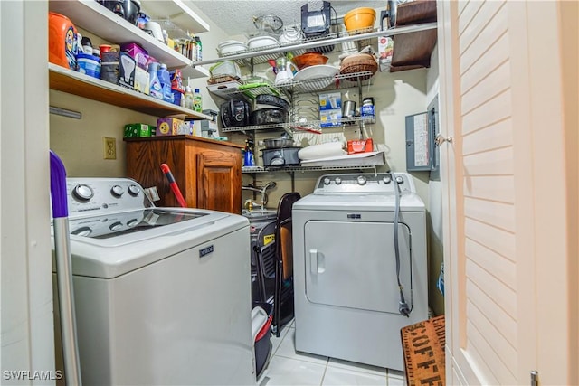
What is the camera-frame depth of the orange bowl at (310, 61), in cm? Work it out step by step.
Opposite edges: (293, 63), (326, 56)
True size across the view ~ 29.8 cm
Size in the image = sqrt((326 - 293)**2 + (63 - 56)**2) = 34 px
Focal length ~ 270 px
Depth = focal length * true size / size in the image = 270 * 29.8 / 34 = 236.6 cm
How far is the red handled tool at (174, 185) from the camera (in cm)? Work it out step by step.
Opposite edges: (162, 163), (184, 207)
True size across the view ~ 26.9 cm
Size in the image = sqrt((184 - 162)**2 + (207 - 163)**2) = 49 px
Depth = focal length * true size / size in the image = 270 * 26.9 / 49 = 148.2 cm
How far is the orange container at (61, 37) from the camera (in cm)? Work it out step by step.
Opposite edges: (63, 15), (63, 67)
True size across the view ~ 21.9 cm
Size in the image = 67 - 15 = 52 px
Depth = focal length * true size / size in the image = 270 * 21.9 / 52 = 113.7 cm
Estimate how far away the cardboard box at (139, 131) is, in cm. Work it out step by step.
Opposite edges: (123, 131), (154, 129)
True size across the view ~ 18.9 cm
Size in the image = sqrt((154 - 123)**2 + (131 - 129)**2) = 31 px
Depth = focal length * true size / size in the image = 270 * 18.9 / 31 = 164.6 cm
